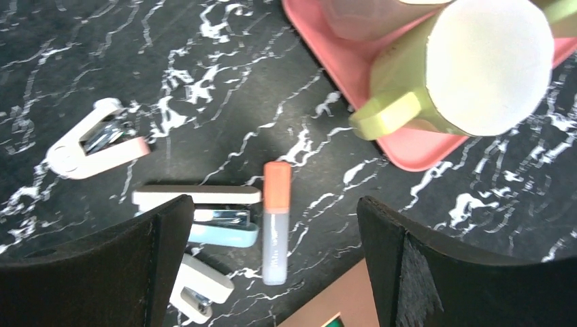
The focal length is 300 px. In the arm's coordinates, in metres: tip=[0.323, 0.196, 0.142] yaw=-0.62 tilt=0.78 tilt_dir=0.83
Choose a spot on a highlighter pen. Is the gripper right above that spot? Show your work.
Highlighter pen: at (277, 168)
Where the gripper would land: (262, 173)
Gap right in the image ~ 0.012 m
Gap up in the image ~ 0.005 m
Image right, in the arm's axes = (cos(yaw), sin(yaw)) = (cos(-0.62), sin(-0.62)) = (0.814, -0.581)
Image up, in the arm's axes = (-sin(yaw), cos(yaw)) = (0.581, 0.814)
Move = gap right * image right + gap up * image up = 0.012 * (0.814, -0.581) + 0.005 * (0.581, 0.814) = (0.013, -0.003) m
Target = tip + move = (0.323, 0.196) + (0.013, -0.003) = (0.336, 0.193) m
Length of the move = sqrt(0.013**2 + (-0.003)**2) = 0.013 m
Lined up (within 0.02 m)? 0.013 < 0.02, so yes
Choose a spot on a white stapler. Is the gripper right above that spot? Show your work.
White stapler: at (94, 148)
Where the gripper would land: (262, 173)
Gap right in the image ~ -0.134 m
Gap up in the image ~ 0.025 m
Image right, in the arm's axes = (cos(yaw), sin(yaw)) = (cos(-0.62), sin(-0.62)) = (0.814, -0.581)
Image up, in the arm's axes = (-sin(yaw), cos(yaw)) = (0.581, 0.814)
Move = gap right * image right + gap up * image up = -0.134 * (0.814, -0.581) + 0.025 * (0.581, 0.814) = (-0.095, 0.098) m
Target = tip + move = (0.323, 0.196) + (-0.095, 0.098) = (0.228, 0.294) m
Length of the move = sqrt((-0.095)**2 + 0.098**2) = 0.136 m
Lined up (within 0.02 m)? 0.136 >= 0.02, so no
